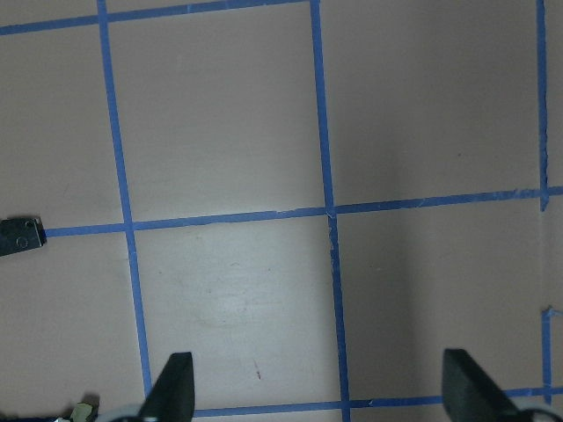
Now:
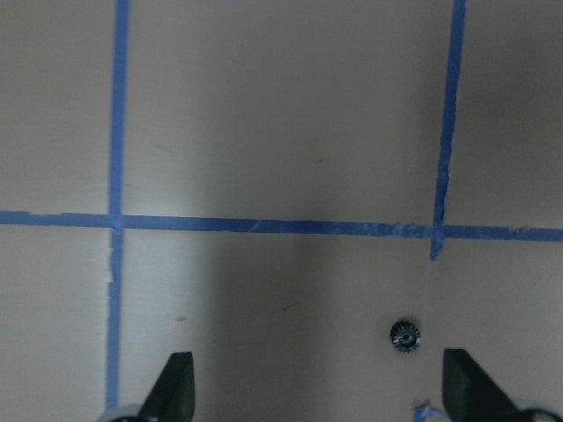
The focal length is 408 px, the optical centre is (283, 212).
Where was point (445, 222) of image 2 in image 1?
[548, 185]
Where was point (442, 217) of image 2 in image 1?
[546, 182]
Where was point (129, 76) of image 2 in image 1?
[332, 117]
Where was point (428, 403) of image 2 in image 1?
[551, 307]
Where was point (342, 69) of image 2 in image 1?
[469, 94]
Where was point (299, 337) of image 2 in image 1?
[457, 272]
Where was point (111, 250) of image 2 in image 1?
[330, 228]
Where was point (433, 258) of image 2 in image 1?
[543, 210]
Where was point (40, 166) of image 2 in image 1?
[281, 181]
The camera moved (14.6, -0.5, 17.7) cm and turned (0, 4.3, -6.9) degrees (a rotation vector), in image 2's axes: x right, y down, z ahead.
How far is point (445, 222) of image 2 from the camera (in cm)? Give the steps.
Match in image 1: (548, 185)
Lens distortion: small
With the camera's turn undone = (548, 185) rotated by (0, -4.3, 6.9) degrees = (508, 215)
Disparity in x = 508 - 445 = 63 px
Pixels from centre = 508 - 283 = 225 px
Depth = (focal length * move right - pixels from centre * move ahead) / disparity = (408 * 14.6 - 225 * 17.7) / 63 = (5956.8 - 3982.5) / 63 = 1974.3 / 63 = 31.3 cm
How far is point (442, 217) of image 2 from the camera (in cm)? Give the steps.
Match in image 1: (546, 182)
Lens distortion: small
With the camera's turn undone = (546, 182) rotated by (0, -4.3, 6.9) degrees = (506, 212)
Disparity in x = 506 - 442 = 64 px
Pixels from centre = 506 - 283 = 223 px
Depth = (focal length * move right - pixels from centre * move ahead) / disparity = (408 * 14.6 - 223 * 17.7) / 64 = (5956.8 - 3947.1) / 64 = 2009.7 / 64 = 31.4 cm
